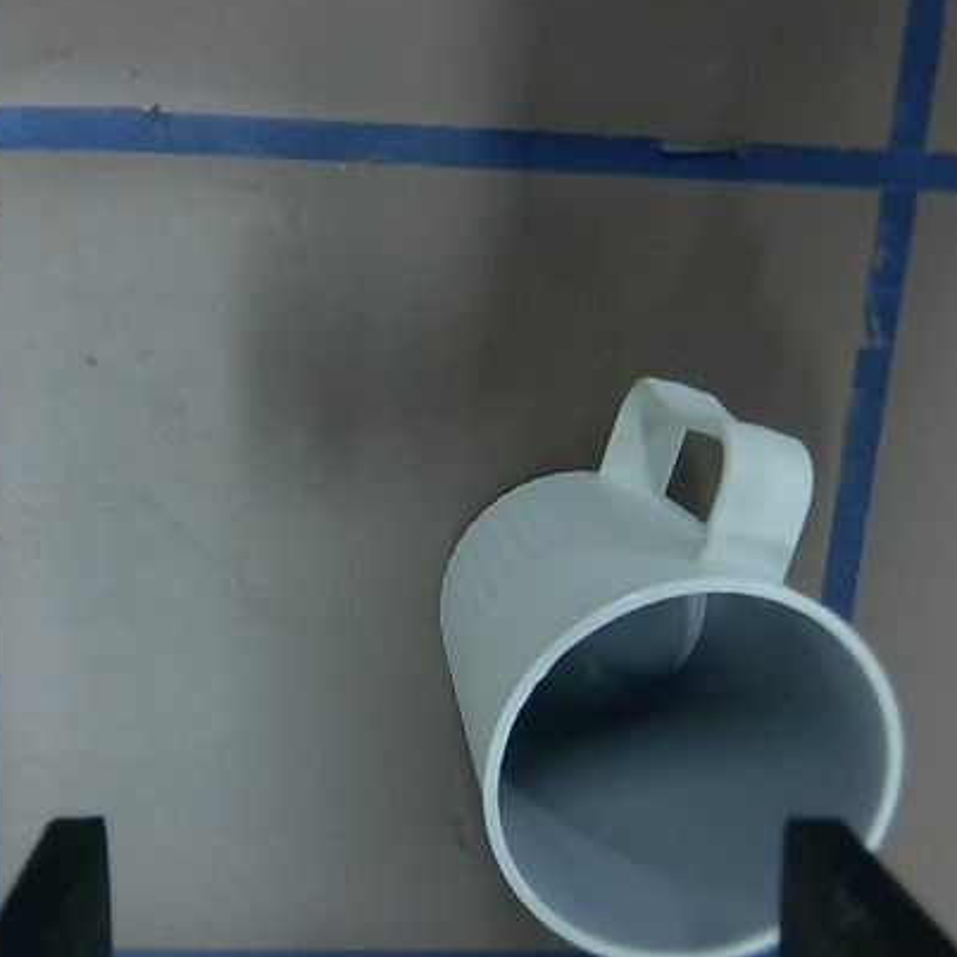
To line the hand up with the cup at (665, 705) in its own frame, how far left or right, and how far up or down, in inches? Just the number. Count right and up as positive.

(2.9, -1.2)

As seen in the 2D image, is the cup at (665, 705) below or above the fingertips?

above

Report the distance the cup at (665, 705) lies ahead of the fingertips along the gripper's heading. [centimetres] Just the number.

14.3

